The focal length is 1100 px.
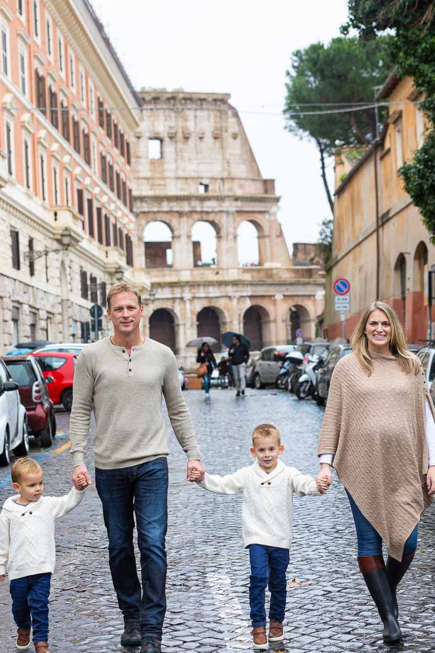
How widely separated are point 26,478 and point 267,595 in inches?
70.3

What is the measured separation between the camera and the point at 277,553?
16.7 feet

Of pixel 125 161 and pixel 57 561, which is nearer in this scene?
pixel 57 561

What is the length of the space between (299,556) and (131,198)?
5732cm

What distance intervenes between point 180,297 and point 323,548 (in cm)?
6253

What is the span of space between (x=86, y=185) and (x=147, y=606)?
4387 cm

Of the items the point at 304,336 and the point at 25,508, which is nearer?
the point at 25,508

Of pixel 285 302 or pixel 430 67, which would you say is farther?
pixel 285 302

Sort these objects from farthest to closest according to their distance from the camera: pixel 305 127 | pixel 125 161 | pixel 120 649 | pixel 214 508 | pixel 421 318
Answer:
pixel 125 161 > pixel 305 127 > pixel 421 318 > pixel 214 508 > pixel 120 649

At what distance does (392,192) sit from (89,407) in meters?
31.5

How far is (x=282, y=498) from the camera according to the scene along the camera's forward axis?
16.8 ft

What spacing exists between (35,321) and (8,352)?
33.2 feet

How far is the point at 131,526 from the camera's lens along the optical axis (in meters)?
5.25

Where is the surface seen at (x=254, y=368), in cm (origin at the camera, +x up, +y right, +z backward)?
(-157, 139, -4111)

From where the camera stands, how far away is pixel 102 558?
7672 millimetres

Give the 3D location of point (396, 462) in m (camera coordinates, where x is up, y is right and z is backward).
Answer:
(-0.63, 0.83, -5.14)

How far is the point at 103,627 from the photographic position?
5612mm

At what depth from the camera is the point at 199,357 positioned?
34.4m

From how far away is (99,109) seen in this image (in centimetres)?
5044

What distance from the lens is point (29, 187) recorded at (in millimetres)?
37224

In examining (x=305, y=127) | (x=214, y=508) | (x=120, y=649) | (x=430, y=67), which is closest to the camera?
(x=120, y=649)

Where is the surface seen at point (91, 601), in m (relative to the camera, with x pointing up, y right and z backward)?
(-1.55, -0.72, -6.27)

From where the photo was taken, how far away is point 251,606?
504 centimetres
